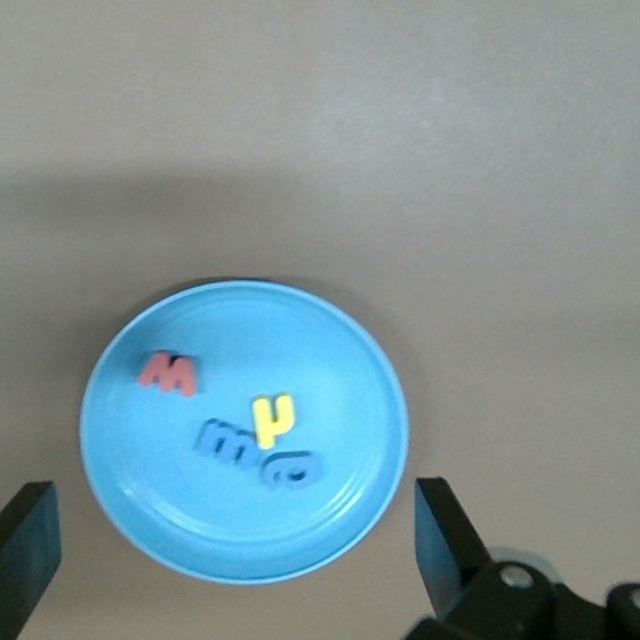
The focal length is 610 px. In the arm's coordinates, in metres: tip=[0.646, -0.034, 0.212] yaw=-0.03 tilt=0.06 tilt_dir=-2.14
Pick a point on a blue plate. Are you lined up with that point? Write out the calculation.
Blue plate: at (244, 429)
Spot straight below the gripper: (265, 309)
Offset right in the image ≈ -0.015 m
Offset up in the image ≈ -0.080 m
Image right, in the arm's axes = (cos(yaw), sin(yaw)) = (cos(-0.03), sin(-0.03)) = (1.000, -0.030)
Image up, in the arm's axes = (-sin(yaw), cos(yaw)) = (0.030, 1.000)
Move = offset right × image right + offset up × image up = -0.015 × (1.000, -0.030) + (-0.080) × (0.030, 1.000) = (-0.017, -0.080) m
New position = tip + move = (0.646, -0.034) + (-0.017, -0.080) = (0.629, -0.114) m
Distance to move = √((-0.017)² + (-0.080)²) = 0.082 m
Lined up (within 0.02 m)? 0.082 ≥ 0.02, so no
